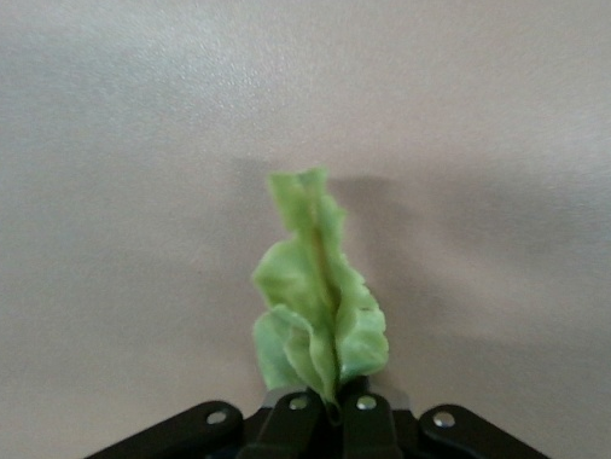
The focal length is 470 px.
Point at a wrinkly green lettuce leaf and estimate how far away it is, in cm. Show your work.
Pixel: (312, 296)
Edge pixels: (300, 172), (329, 403)
Apparent size = √((329 − 300)² + (403 − 172)²) = 233 px
Actual size ≈ 7.1 cm
Distance = focal length × actual size ÷ apparent size = 470 × 7.1 ÷ 233 = 14.3 cm
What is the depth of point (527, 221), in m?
0.174
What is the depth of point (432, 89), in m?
0.168
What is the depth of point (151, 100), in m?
0.171
